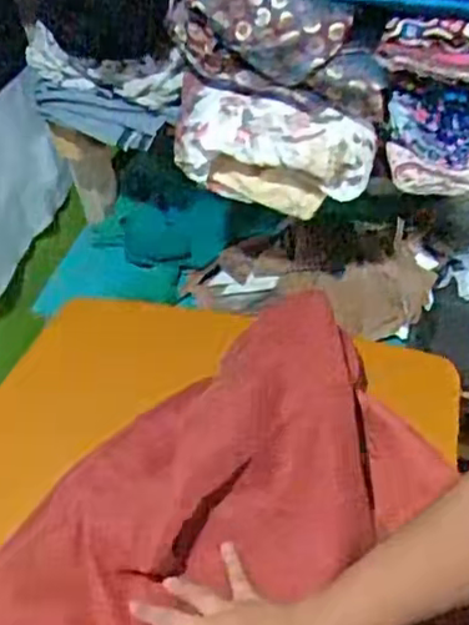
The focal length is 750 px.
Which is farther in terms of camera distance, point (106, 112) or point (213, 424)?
point (106, 112)

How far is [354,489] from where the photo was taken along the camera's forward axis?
0.66 metres

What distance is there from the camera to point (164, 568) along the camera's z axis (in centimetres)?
62.5

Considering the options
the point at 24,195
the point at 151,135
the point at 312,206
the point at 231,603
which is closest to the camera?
the point at 231,603

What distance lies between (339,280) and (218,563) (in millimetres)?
475

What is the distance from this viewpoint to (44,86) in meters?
0.90

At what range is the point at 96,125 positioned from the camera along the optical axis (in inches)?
35.13

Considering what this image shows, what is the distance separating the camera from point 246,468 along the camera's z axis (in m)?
0.62

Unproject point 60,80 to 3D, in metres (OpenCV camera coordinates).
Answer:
(-0.210, -0.280, 0.887)

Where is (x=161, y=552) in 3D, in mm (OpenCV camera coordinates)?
(-59, 194, 626)

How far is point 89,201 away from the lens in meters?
1.19

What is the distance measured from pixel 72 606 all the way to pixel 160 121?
0.54 metres

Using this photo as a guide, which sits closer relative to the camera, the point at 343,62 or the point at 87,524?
the point at 87,524

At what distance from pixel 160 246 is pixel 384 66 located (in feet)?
1.68

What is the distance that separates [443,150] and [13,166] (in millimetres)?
561

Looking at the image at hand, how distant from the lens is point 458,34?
70.6 cm

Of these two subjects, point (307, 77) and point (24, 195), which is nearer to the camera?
point (307, 77)

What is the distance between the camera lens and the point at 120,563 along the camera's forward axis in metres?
0.63

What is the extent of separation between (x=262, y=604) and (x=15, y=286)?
0.73 m

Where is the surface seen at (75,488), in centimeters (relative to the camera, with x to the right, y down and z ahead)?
(-13.8, 15.2, 66.4)

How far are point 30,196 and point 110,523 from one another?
0.57m

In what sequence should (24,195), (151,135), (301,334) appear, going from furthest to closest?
(24,195)
(151,135)
(301,334)

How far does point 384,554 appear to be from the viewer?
19.26 inches
